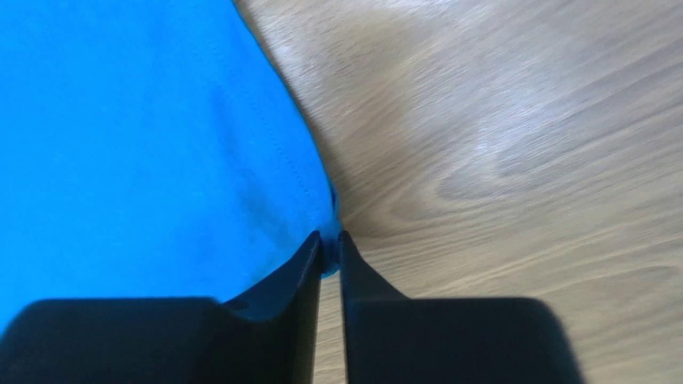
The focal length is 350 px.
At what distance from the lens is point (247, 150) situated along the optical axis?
0.139 meters

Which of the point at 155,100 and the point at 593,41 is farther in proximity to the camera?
the point at 155,100

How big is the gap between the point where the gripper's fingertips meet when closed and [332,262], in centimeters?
1.0

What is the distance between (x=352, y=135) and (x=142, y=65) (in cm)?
8.3

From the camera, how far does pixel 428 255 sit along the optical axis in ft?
0.500

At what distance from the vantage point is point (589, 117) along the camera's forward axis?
123 mm

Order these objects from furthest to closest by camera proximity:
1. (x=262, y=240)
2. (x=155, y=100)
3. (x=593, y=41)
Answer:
(x=262, y=240) → (x=155, y=100) → (x=593, y=41)

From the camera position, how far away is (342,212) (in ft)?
0.486

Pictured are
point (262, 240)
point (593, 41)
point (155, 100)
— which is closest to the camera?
point (593, 41)

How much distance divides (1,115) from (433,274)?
0.197 meters

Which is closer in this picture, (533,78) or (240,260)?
(533,78)

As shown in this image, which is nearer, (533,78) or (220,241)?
(533,78)

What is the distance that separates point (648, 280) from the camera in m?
0.148

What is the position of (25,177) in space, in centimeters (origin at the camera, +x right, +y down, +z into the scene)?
(-14.4, -0.7, 15.7)

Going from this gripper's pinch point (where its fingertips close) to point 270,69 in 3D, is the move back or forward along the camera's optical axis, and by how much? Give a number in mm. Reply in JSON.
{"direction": "back", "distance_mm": 25}

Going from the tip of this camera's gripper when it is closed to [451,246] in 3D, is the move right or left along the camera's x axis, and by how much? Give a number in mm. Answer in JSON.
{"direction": "right", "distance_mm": 52}

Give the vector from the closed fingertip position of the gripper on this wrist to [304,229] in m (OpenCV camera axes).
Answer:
(-0.011, -0.005, 0.000)

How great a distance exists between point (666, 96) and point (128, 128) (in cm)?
19.9

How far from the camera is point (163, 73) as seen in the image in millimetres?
130

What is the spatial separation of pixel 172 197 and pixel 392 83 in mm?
105

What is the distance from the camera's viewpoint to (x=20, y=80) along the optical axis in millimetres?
138

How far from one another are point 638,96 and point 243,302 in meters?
0.143

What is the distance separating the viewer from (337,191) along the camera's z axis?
0.144 meters

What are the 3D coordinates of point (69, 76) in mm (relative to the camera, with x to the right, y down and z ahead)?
(-107, -46, 134)

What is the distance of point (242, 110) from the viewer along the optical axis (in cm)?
13.3

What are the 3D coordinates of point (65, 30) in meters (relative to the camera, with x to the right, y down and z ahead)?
(-0.102, -0.061, 0.127)
